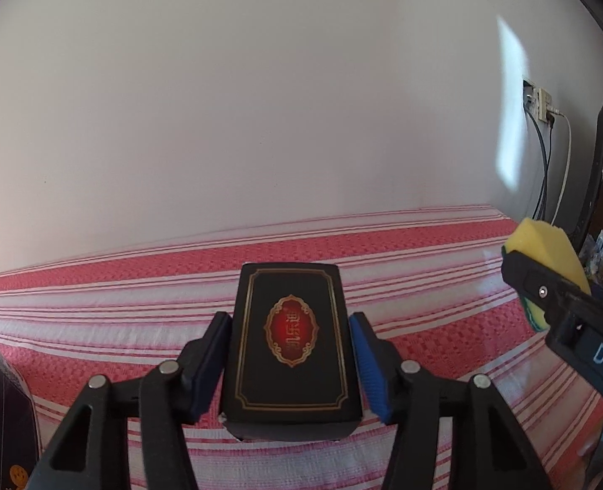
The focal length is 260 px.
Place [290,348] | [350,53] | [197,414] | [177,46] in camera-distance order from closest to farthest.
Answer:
[197,414], [290,348], [177,46], [350,53]

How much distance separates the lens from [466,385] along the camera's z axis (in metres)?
0.066

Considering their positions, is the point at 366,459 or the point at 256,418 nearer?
the point at 256,418

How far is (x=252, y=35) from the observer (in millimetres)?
210

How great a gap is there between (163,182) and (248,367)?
28.3 centimetres

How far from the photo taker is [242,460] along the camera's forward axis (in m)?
0.100

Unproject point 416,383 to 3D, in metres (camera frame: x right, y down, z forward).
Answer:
(0.037, 0.043, 0.066)

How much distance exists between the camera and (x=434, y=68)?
0.842ft

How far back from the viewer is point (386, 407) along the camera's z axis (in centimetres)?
6.2

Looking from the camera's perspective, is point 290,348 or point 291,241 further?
point 291,241

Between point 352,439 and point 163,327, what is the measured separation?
0.570ft

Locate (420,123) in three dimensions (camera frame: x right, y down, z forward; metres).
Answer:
(0.168, -0.171, 0.301)

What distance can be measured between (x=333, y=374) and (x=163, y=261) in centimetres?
26.6

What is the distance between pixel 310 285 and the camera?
4.72 inches

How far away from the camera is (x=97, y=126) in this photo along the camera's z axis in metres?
0.219

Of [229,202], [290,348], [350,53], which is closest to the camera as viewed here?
[290,348]

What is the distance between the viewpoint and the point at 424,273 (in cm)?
24.5

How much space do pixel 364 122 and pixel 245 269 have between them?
0.857ft

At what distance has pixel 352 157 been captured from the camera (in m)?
0.315

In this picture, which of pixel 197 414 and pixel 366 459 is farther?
pixel 366 459

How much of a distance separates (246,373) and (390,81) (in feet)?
1.123

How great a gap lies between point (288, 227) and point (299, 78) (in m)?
0.191

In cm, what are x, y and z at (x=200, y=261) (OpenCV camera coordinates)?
(-11.5, 1.8, 27.5)
